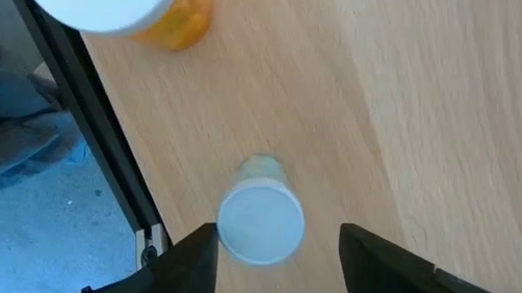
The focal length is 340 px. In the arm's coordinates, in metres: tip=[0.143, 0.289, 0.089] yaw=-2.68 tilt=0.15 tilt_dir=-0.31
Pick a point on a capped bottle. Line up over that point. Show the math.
Capped bottle: pixel (261, 221)
Where the gripper would land: (286, 234)
Offset right in the picture ≈ -0.007 m
Offset up in the picture ≈ 0.008 m
Picture right, in the arm's axes = (cos(yaw), sin(yaw)) = (cos(-2.68), sin(-2.68)) = (-0.895, -0.445)
Picture up, in the arm's axes = (-sin(yaw), cos(yaw)) = (0.445, -0.895)
Move = offset right × picture right + offset up × picture up = -0.007 × (-0.895, -0.445) + 0.008 × (0.445, -0.895) = (0.010, -0.004) m
New position = tip + move = (0.143, 0.289) + (0.010, -0.004) = (0.153, 0.285) m
Distance to move = √(0.010² + (-0.004)²) = 0.011 m
Already lined up (within 0.02 m)? 0.011 < 0.02, so yes
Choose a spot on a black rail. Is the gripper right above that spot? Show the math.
Black rail: pixel (98, 114)
Where the gripper would land: (286, 234)
Offset right in the picture ≈ -0.104 m
Offset up in the picture ≈ 0.032 m
Picture right, in the arm's axes = (cos(yaw), sin(yaw)) = (cos(-2.68), sin(-2.68)) = (-0.895, -0.445)
Picture up, in the arm's axes = (-sin(yaw), cos(yaw)) = (0.445, -0.895)
Move = offset right × picture right + offset up × picture up = -0.104 × (-0.895, -0.445) + 0.032 × (0.445, -0.895) = (0.107, 0.018) m
New position = tip + move = (0.143, 0.289) + (0.107, 0.018) = (0.250, 0.307) m
Distance to move = √(0.107² + 0.018²) = 0.109 m
Lined up (within 0.02 m)? 0.109 ≥ 0.02, so no
